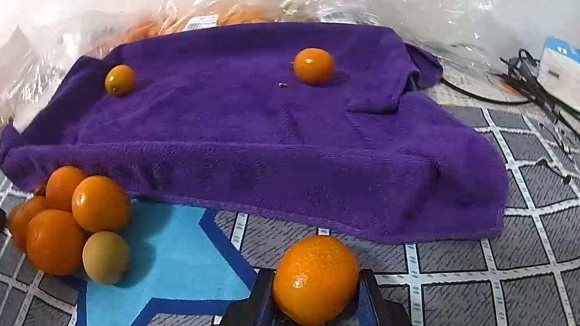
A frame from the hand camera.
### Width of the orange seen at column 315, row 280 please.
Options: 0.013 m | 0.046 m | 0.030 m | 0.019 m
0.030 m

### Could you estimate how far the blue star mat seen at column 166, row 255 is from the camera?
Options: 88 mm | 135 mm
135 mm

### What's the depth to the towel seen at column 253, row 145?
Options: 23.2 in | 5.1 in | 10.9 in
5.1 in

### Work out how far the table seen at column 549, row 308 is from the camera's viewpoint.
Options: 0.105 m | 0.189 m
0.105 m

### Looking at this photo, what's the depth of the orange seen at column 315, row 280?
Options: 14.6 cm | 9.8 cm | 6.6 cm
9.8 cm

